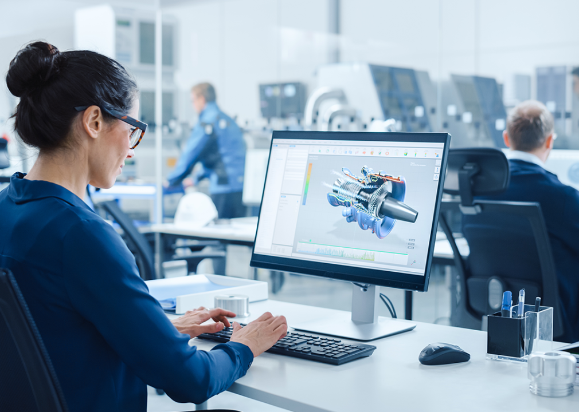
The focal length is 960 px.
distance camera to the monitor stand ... 221 cm
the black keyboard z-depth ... 196 cm
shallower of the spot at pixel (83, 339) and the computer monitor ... the spot at pixel (83, 339)
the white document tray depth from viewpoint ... 234 cm
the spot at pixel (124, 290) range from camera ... 166 cm
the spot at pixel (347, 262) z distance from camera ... 214 cm
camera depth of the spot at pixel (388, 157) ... 211 cm
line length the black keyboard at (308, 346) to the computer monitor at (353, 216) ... 33 cm
